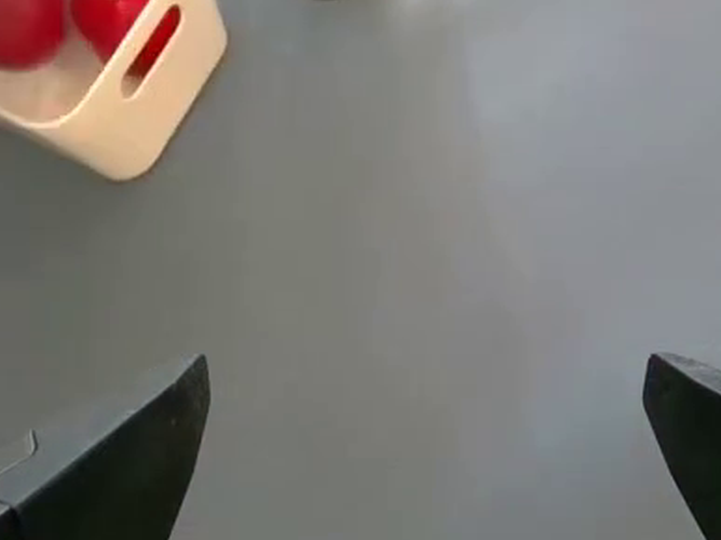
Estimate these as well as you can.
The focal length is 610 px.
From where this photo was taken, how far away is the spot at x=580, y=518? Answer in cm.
Somewhere near 29.6 cm.
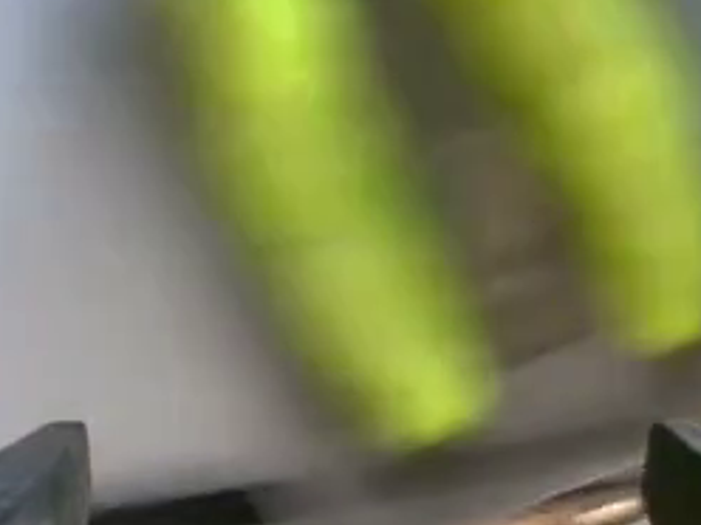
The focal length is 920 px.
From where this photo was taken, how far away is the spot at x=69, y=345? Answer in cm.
Somewhere near 28.5 cm.
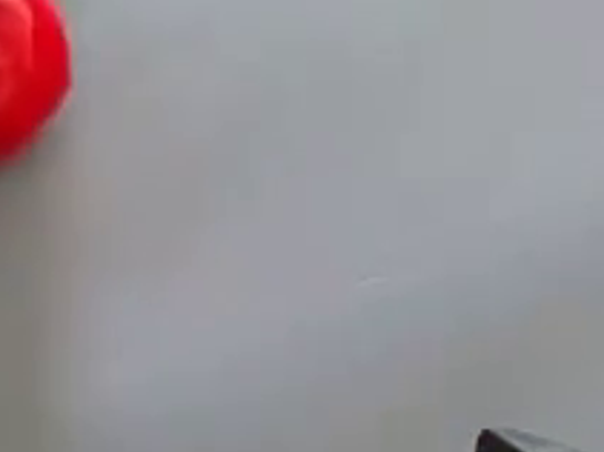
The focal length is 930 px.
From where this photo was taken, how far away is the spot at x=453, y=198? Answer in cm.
Somewhere near 39.2 cm.
